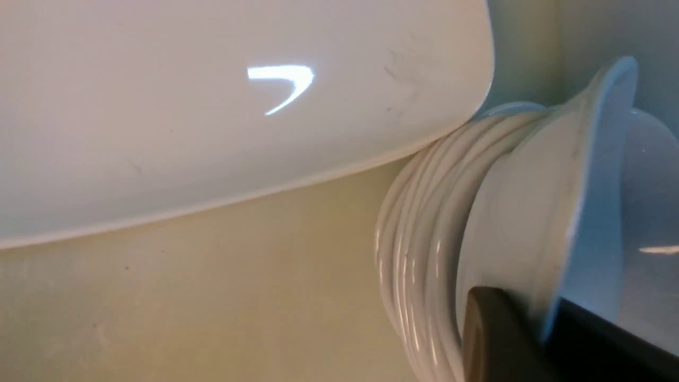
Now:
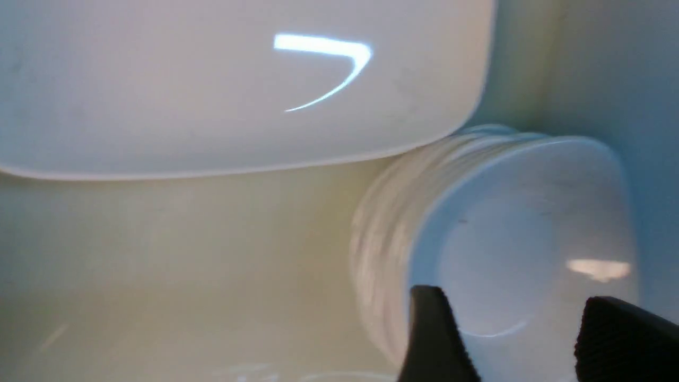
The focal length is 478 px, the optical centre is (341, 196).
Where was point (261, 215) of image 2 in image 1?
[257, 258]
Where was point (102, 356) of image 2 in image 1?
out of view
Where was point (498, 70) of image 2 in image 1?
[506, 40]
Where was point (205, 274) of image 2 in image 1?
[200, 342]
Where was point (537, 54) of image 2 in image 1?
[547, 16]
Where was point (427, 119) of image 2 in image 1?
[441, 105]
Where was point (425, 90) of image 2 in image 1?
[431, 71]
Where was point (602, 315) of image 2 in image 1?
on the gripper
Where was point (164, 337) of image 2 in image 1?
out of view
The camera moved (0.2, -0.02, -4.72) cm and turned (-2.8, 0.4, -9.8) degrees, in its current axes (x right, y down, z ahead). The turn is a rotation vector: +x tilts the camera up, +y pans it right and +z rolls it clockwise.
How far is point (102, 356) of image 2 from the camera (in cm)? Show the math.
In image 1: out of view, so can't triangulate
Depth by eye: about 24.5 cm
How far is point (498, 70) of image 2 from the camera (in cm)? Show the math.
In image 1: (506, 40)
Lens distortion: small
With the camera's turn undone = (506, 40) rotated by (2.8, -0.4, 9.8) degrees = (531, 45)
Parallax in x = 531 - 498 = 33 px
Pixels from centre = 531 - 341 = 190 px
Depth = (focal length * move right - pixels from centre * move ahead) / parallax = (478 * 0.2 - 190 * (-4.72)) / 33 = (95.6 - (-896.8)) / 33 = 992.4 / 33 = 30.1 cm
